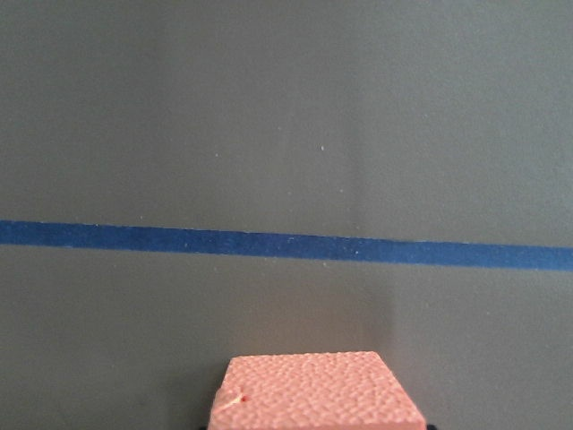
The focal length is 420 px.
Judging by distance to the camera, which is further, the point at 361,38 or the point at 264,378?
the point at 361,38

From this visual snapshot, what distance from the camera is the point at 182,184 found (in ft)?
0.56

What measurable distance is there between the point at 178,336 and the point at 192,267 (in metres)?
0.03

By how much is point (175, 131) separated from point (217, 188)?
2.9 centimetres

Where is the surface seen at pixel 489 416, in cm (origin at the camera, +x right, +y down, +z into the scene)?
(8.4, 8.2, 17.1)

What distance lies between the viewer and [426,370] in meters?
0.17

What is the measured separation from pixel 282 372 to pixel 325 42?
131 millimetres

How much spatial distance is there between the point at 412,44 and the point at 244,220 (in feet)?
0.33

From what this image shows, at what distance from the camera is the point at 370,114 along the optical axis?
171mm

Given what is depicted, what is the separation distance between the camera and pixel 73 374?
16.9 cm

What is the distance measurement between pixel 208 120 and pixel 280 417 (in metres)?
0.11

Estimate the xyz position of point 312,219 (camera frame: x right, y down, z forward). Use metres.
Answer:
(0.010, 0.001, 0.171)

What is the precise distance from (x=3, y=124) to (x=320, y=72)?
132 millimetres

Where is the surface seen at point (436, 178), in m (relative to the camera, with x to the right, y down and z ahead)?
(0.062, -0.016, 0.171)

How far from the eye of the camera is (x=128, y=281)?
0.17 m

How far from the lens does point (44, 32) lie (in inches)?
6.70

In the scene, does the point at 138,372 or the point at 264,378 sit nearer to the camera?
the point at 264,378

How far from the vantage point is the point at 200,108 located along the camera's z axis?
17.1 cm

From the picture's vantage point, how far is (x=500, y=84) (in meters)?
0.17

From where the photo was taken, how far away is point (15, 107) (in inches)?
6.70
